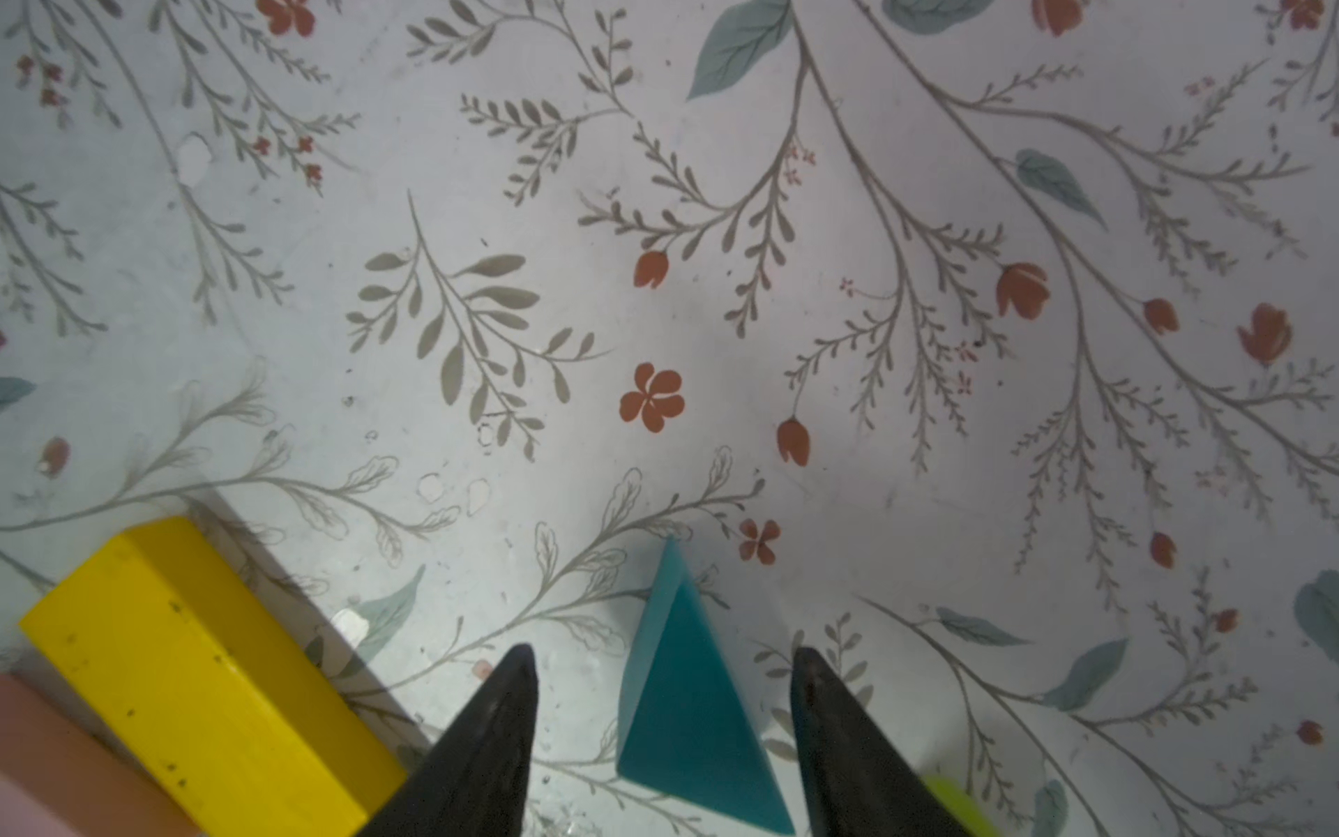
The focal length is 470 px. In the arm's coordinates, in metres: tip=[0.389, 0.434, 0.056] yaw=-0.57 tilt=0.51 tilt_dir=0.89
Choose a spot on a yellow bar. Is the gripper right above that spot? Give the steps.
Yellow bar: pixel (155, 632)
Where the gripper would land: (666, 679)
Offset right in the picture ≈ -0.113 m
Offset up in the picture ≈ 0.005 m
Picture right, in the arm's axes = (cos(yaw), sin(yaw)) = (cos(-0.57), sin(-0.57)) = (0.842, -0.540)
Picture up, in the arm's axes = (-sin(yaw), cos(yaw)) = (0.540, 0.842)
Move = offset right × picture right + offset up × picture up = -0.113 × (0.842, -0.540) + 0.005 × (0.540, 0.842) = (-0.092, 0.065) m
Target = tip + move = (0.389, 0.434) + (-0.092, 0.065) = (0.297, 0.499) m
Length of the move = √((-0.092)² + 0.065²) = 0.113 m
Lined up (within 0.02 m)? 0.113 ≥ 0.02, so no
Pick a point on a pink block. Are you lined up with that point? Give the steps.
Pink block: pixel (104, 803)
Where the gripper would land: (666, 679)
Offset right in the picture ≈ -0.132 m
Offset up in the picture ≈ -0.036 m
Picture right, in the arm's axes = (cos(yaw), sin(yaw)) = (cos(-0.57), sin(-0.57)) = (0.842, -0.540)
Picture up, in the arm's axes = (-sin(yaw), cos(yaw)) = (0.540, 0.842)
Move = offset right × picture right + offset up × picture up = -0.132 × (0.842, -0.540) + (-0.036) × (0.540, 0.842) = (-0.131, 0.041) m
Target = tip + move = (0.389, 0.434) + (-0.131, 0.041) = (0.258, 0.475) m
Length of the move = √((-0.131)² + 0.041²) = 0.137 m
Lined up (within 0.02 m)? 0.137 ≥ 0.02, so no
